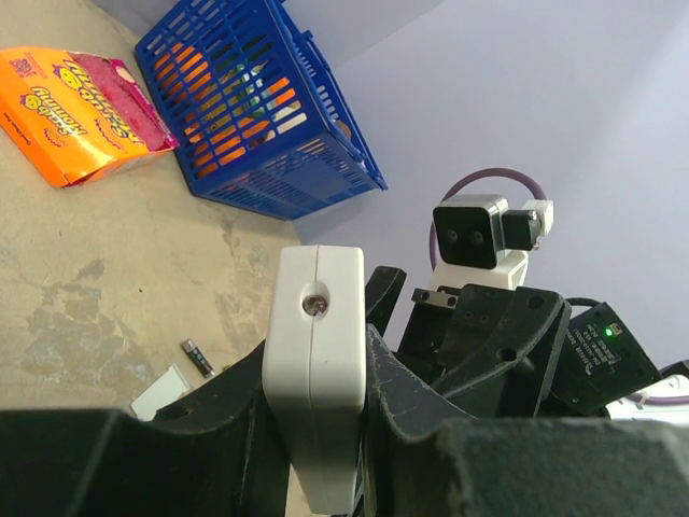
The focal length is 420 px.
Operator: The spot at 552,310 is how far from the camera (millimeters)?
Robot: 195
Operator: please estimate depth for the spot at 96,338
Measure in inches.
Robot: 12.2
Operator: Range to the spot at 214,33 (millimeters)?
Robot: 519
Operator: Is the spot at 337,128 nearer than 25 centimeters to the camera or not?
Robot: no
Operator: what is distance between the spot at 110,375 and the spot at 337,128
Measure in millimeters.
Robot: 324
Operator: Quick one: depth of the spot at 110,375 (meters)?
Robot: 0.308
